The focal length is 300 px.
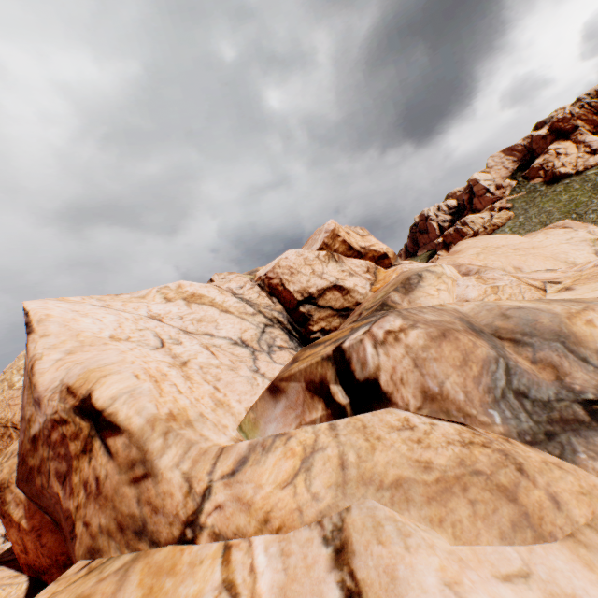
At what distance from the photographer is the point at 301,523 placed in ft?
17.7

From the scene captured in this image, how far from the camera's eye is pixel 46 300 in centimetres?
1294

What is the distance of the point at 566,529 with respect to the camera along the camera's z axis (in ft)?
17.1

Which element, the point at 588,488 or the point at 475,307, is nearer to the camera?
the point at 588,488

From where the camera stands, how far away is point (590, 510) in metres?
5.32

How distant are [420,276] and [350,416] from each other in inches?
318

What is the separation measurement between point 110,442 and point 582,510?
378 inches

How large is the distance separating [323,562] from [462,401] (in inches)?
195

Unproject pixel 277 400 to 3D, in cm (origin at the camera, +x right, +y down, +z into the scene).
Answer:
(-61, 292, 862)

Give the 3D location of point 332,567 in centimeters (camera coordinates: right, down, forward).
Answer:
(49, 401, 446)

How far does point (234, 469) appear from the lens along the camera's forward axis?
20.5 feet

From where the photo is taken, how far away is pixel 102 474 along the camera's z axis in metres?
6.97

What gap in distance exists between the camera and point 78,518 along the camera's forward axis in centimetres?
720

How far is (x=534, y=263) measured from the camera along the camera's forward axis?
21219mm

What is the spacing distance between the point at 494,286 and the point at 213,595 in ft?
46.5

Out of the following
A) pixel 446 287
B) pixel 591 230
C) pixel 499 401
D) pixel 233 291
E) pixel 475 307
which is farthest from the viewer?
pixel 591 230

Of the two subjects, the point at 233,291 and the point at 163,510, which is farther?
the point at 233,291

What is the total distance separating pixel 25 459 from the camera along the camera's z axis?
28.7 feet

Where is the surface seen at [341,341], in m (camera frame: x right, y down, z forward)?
(1.20, 1.20, 8.42)

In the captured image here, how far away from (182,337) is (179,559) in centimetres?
978

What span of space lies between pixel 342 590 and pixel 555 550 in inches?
150

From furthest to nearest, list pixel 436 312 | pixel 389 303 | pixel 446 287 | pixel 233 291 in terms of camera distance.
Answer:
pixel 233 291, pixel 446 287, pixel 389 303, pixel 436 312

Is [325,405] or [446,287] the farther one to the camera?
[446,287]
